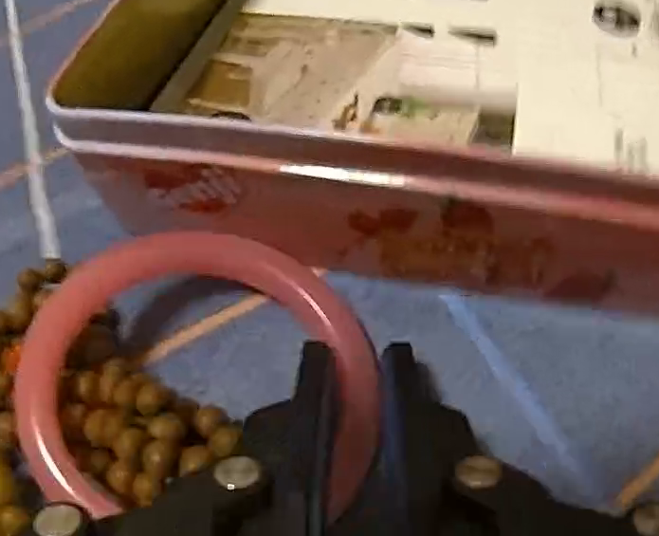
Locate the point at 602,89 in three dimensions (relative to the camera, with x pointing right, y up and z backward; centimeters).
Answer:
(8.6, 5.5, -16.2)

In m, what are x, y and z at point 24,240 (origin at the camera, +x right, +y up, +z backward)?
(-0.095, 0.007, -0.163)

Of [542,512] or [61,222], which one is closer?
[542,512]

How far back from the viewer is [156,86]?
0.569 feet

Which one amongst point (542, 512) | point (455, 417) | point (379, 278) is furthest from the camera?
point (379, 278)

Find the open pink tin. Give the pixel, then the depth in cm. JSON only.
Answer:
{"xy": [460, 222], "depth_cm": 11.2}

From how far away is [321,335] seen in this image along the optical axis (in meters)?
0.130

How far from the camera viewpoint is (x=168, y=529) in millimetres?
68

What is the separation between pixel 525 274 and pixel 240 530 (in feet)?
0.263

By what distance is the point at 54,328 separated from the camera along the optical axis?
0.117m

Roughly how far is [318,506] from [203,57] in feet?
0.525

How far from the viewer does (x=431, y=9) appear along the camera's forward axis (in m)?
0.190

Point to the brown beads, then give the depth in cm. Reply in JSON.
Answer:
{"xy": [128, 421], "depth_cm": 10.9}

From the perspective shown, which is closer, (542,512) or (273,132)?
(542,512)

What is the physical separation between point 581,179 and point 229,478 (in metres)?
0.076

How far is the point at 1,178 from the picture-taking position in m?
0.177

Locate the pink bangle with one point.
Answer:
(173,262)

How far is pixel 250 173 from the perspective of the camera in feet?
0.385

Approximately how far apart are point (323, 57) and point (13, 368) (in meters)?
0.134

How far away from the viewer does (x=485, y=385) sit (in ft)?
0.406
